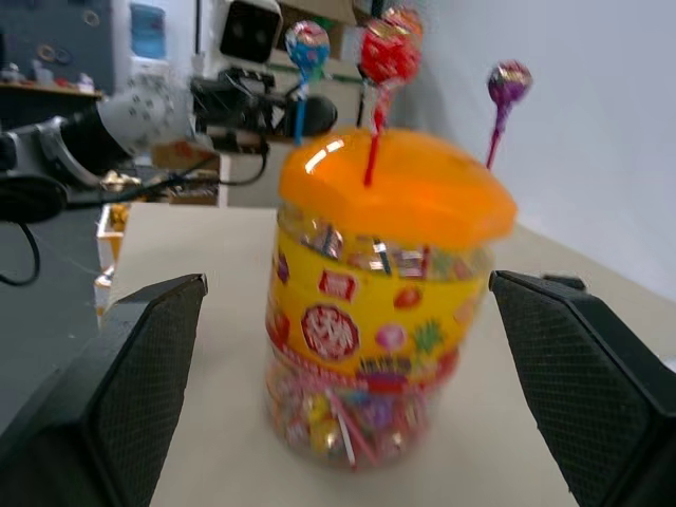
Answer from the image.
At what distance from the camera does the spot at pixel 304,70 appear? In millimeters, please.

Close to 258 mm.

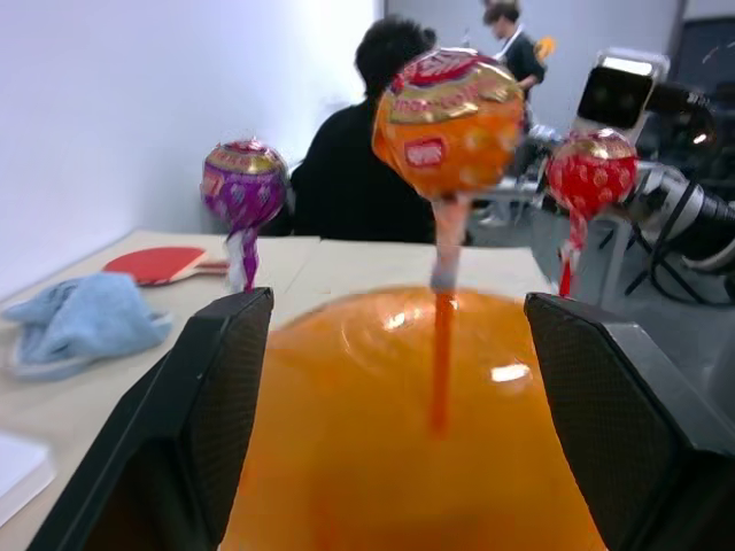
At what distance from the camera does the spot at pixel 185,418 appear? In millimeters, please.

Close to 60 mm.

